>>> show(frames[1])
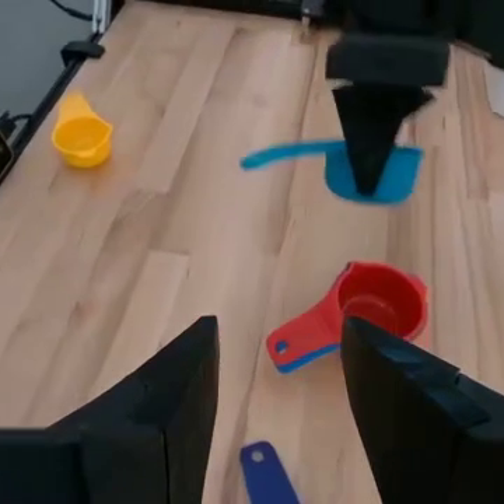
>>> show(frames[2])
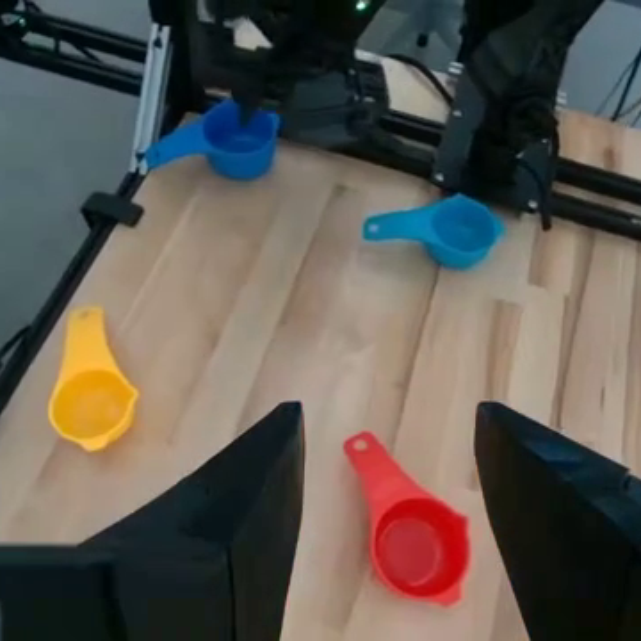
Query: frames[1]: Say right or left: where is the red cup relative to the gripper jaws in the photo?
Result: right
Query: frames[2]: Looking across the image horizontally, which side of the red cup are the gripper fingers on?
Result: left
